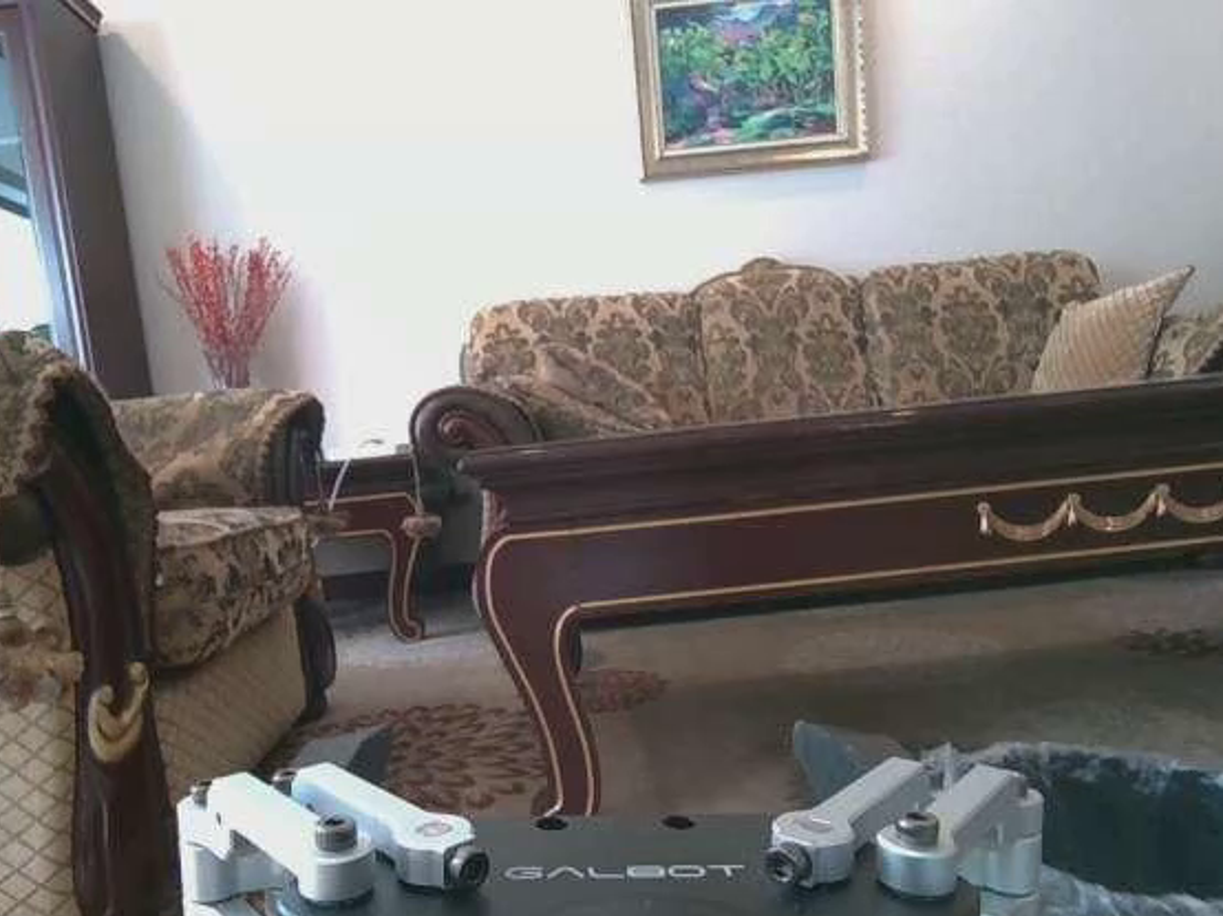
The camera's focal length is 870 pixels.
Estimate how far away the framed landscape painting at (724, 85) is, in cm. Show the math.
True size: about 75.4 cm
Opposite edges: (639, 89), (862, 81)
Apparent size = sqrt((862 - 639)^2 + (89 - 81)^2) = 223 px
Distance = focal length * true size / apparent size = 870 * 75.4 / 223 = 294.2 cm
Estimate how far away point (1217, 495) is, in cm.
104.9
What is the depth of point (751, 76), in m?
2.93
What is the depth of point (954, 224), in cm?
300.7
